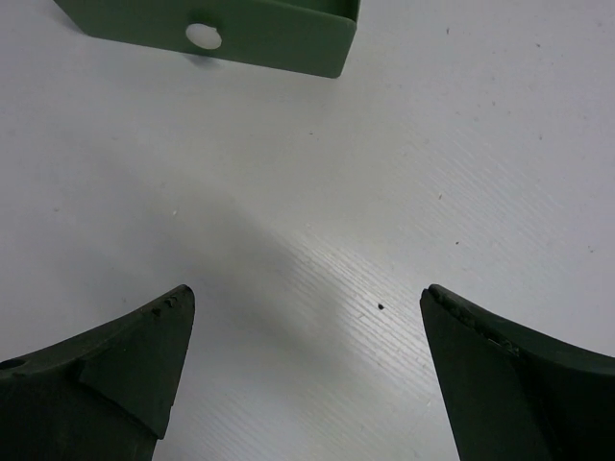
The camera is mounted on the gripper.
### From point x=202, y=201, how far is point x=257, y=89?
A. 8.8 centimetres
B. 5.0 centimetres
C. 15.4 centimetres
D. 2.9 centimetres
A

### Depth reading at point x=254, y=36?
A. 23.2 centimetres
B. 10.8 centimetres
A

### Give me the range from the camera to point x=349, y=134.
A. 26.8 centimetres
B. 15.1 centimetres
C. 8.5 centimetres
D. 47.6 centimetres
A

